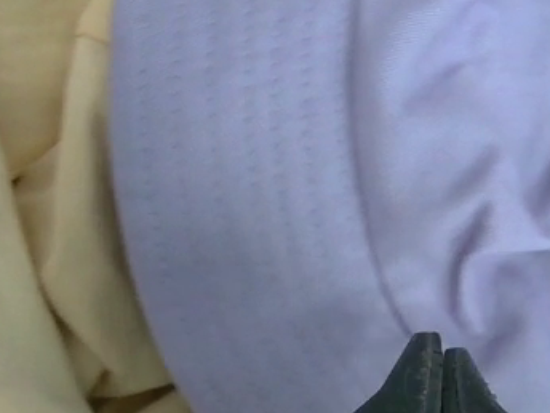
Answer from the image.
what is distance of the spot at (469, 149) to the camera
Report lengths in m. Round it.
Maybe 0.16 meters.
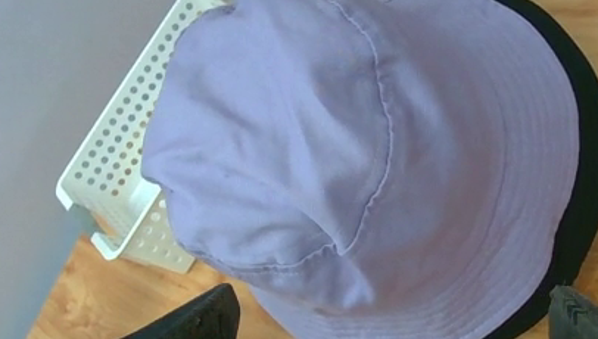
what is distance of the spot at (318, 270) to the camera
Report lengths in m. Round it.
Maybe 0.28 meters.
